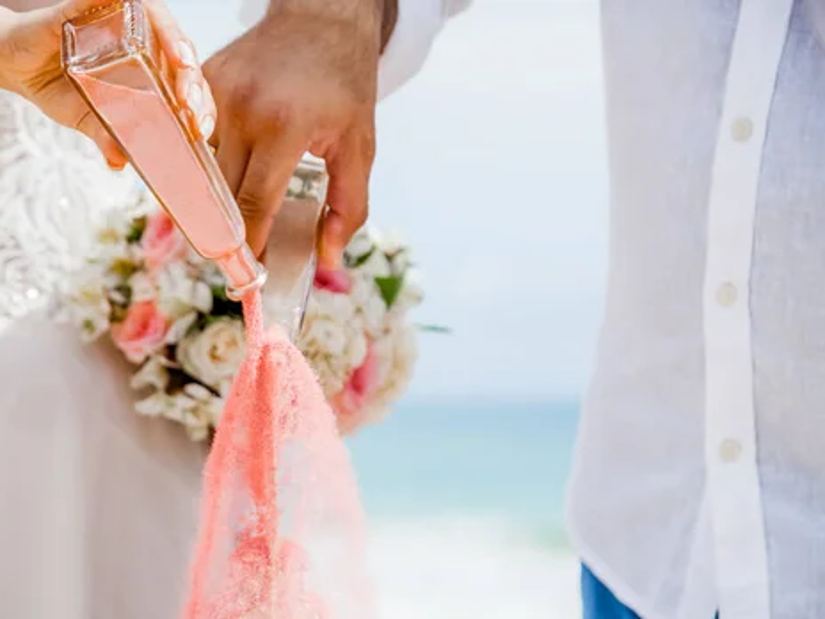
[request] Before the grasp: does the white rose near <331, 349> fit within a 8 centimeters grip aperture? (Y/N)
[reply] Y
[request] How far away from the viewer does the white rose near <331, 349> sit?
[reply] 156 centimeters
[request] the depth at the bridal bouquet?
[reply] 155 centimeters
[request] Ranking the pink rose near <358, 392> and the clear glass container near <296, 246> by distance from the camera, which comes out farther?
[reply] the pink rose
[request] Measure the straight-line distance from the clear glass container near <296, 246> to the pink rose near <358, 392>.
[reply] 57 centimeters
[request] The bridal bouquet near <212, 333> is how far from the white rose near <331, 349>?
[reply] 9 centimeters
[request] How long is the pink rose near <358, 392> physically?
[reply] 7 centimeters
